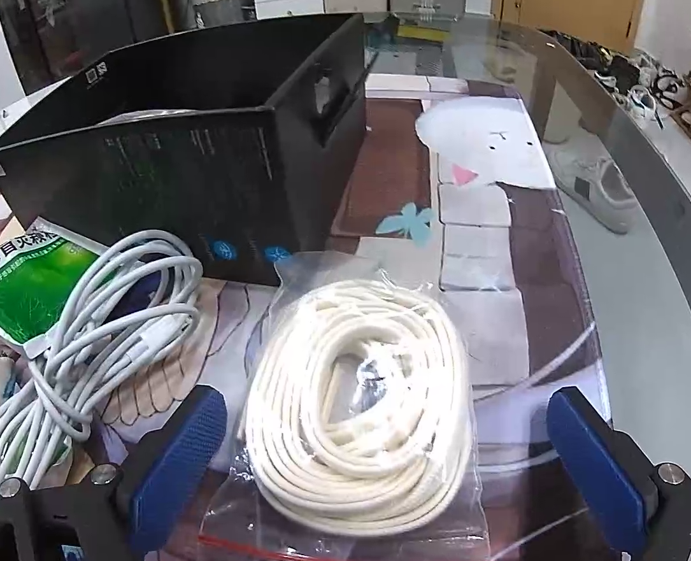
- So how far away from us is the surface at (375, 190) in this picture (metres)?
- 0.18 m
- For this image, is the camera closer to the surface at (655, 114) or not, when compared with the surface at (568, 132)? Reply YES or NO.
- NO
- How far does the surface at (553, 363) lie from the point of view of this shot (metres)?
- 0.12 m
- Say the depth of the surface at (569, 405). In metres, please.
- 0.09 m
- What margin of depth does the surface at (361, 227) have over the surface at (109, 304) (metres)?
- 0.06 m
